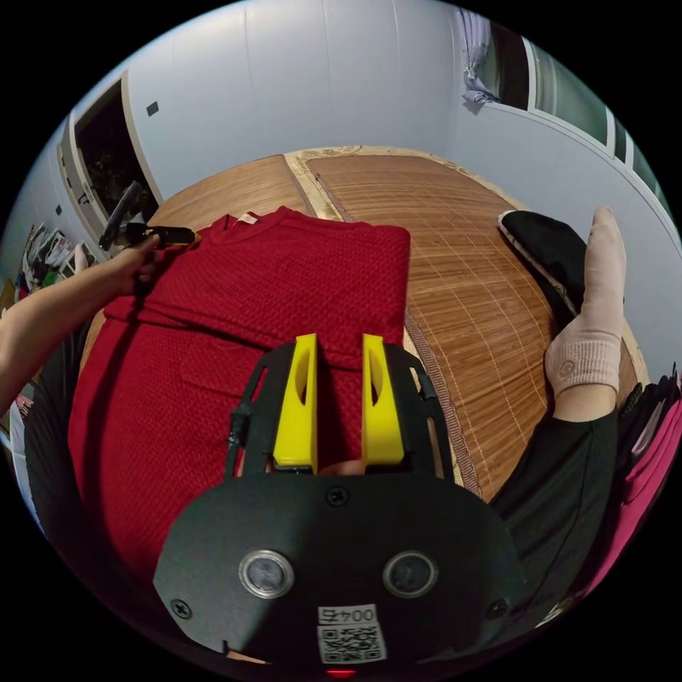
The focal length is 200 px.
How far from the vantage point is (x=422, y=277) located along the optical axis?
0.244m

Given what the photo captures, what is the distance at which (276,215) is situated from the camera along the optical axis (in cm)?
32.6

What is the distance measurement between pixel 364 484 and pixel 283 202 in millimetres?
540

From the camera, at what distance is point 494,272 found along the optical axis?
0.838ft

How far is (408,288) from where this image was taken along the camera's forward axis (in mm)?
234

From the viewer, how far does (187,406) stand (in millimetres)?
159

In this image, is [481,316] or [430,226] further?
[430,226]

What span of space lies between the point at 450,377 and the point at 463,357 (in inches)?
1.20

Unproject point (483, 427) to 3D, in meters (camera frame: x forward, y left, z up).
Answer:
(0.156, -0.138, -0.081)

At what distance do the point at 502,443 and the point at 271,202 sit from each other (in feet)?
2.042

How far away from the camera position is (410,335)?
200 millimetres

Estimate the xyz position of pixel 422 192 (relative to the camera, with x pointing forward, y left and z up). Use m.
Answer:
(0.411, -0.212, 0.406)

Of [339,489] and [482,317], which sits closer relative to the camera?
[339,489]

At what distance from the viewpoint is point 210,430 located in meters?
0.149

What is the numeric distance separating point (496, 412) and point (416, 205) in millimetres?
434

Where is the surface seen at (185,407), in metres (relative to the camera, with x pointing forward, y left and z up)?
(0.158, 0.162, -0.064)

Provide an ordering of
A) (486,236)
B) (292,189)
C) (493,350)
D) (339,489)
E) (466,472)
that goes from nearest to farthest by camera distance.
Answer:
(339,489)
(466,472)
(493,350)
(486,236)
(292,189)

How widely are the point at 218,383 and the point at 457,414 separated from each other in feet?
0.764

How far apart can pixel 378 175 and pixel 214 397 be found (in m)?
0.708

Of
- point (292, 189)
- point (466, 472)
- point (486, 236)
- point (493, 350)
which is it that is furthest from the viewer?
point (292, 189)

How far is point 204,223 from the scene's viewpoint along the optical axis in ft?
1.292

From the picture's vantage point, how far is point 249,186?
514 mm

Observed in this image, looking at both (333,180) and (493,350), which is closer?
(493,350)
